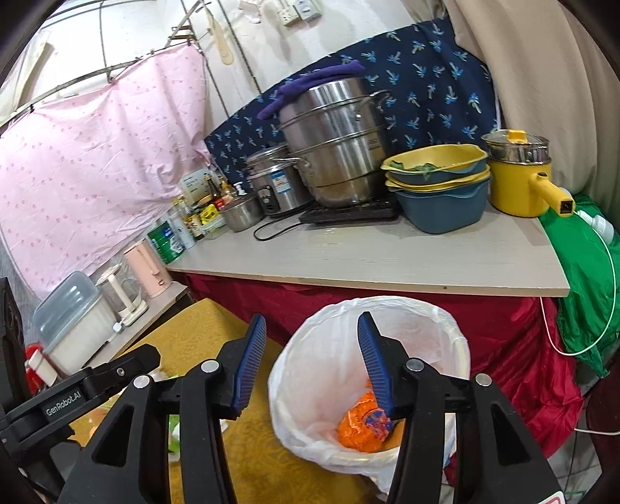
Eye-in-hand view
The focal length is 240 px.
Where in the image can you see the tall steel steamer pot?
(333, 147)
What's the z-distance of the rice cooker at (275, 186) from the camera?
81.2 centimetres
